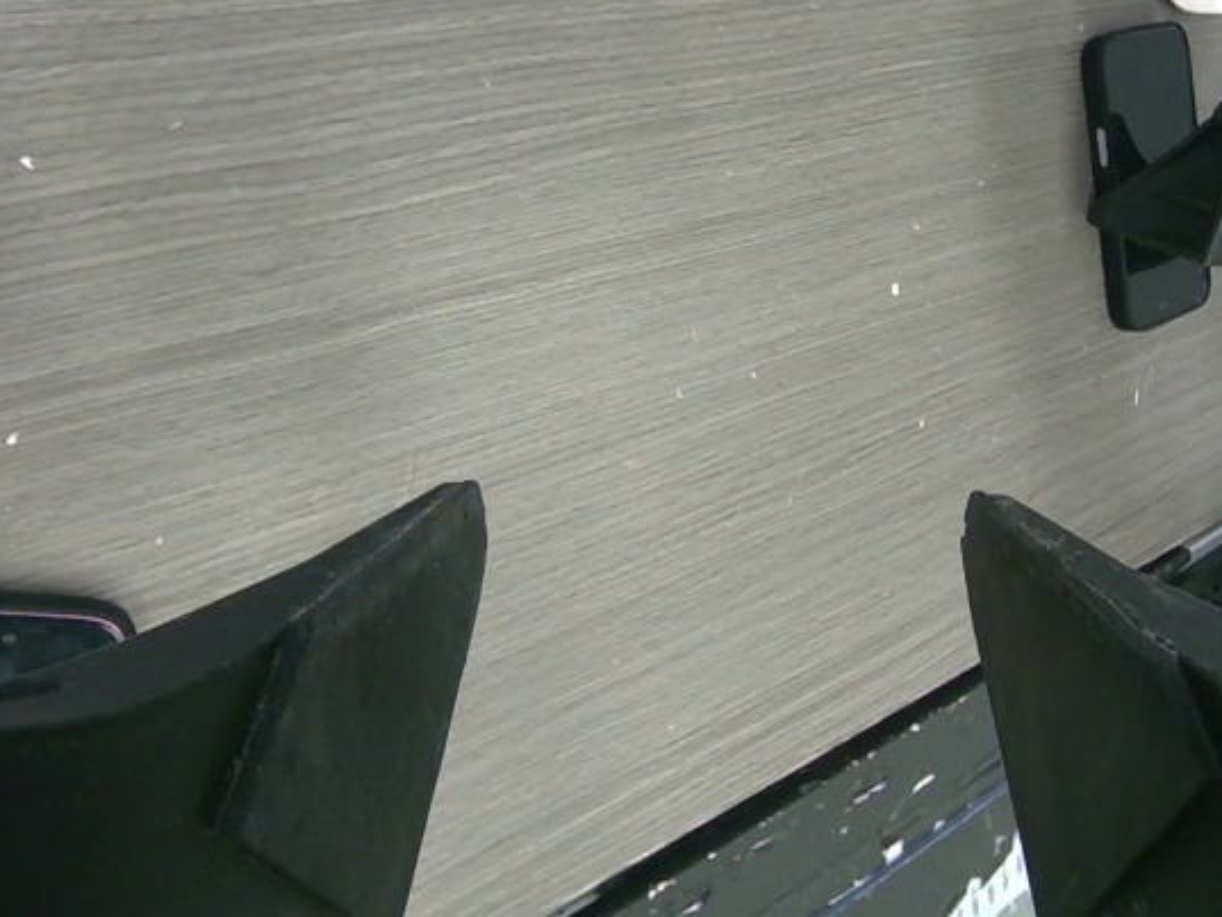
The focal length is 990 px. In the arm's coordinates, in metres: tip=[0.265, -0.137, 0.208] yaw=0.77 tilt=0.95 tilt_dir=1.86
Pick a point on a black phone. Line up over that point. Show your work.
Black phone: at (1136, 60)
Where the gripper would land: (390, 406)
Offset right in the image ~ 0.359 m
Offset up in the image ~ 0.155 m
Image right, in the arm's axes = (cos(yaw), sin(yaw)) = (cos(0.77), sin(0.77)) = (0.718, 0.696)
Image up, in the arm's axes = (-sin(yaw), cos(yaw)) = (-0.696, 0.718)
Move = offset right * image right + offset up * image up = 0.359 * (0.718, 0.696) + 0.155 * (-0.696, 0.718) = (0.150, 0.361) m
Goal = tip + move = (0.265, -0.137) + (0.150, 0.361) = (0.415, 0.224) m
Length of the move = sqrt(0.150**2 + 0.361**2) = 0.391 m
Lined up to begin with (within 0.02 m)? 0.391 >= 0.02, so no
